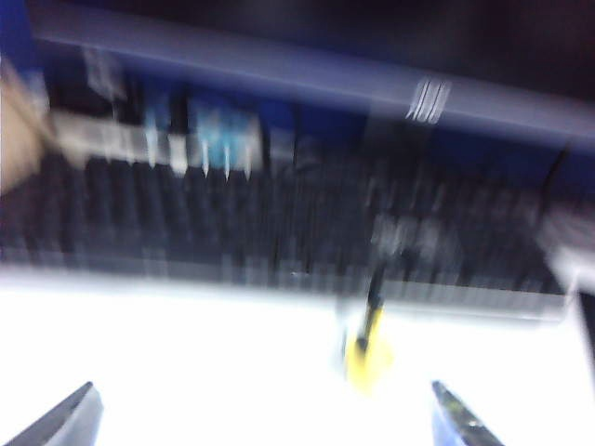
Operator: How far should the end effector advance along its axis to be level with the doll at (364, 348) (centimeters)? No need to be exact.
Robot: Still 12 cm.
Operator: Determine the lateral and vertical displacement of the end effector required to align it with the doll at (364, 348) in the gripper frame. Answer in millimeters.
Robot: Shift 45 mm right and 121 mm down.
